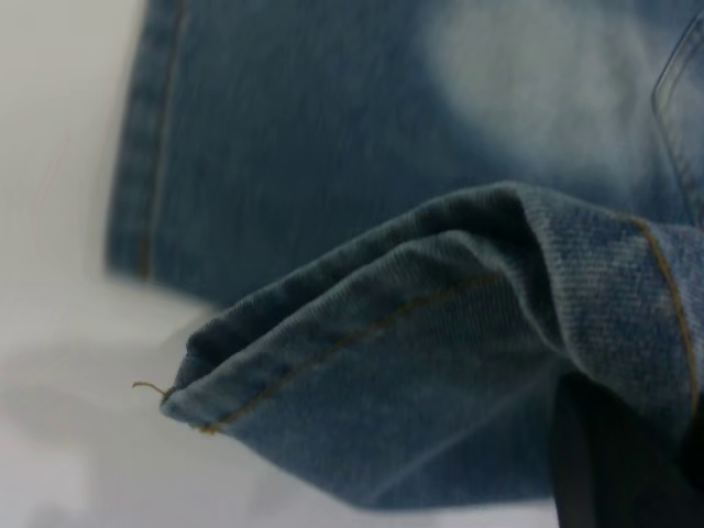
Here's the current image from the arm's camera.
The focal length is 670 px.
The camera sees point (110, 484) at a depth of 20.2 centimeters.
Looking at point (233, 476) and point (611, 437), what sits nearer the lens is point (611, 437).
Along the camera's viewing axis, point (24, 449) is 19.8 centimeters out.
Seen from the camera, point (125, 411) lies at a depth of 20.7 centimeters.
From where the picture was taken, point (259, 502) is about 21.4 centimeters away.
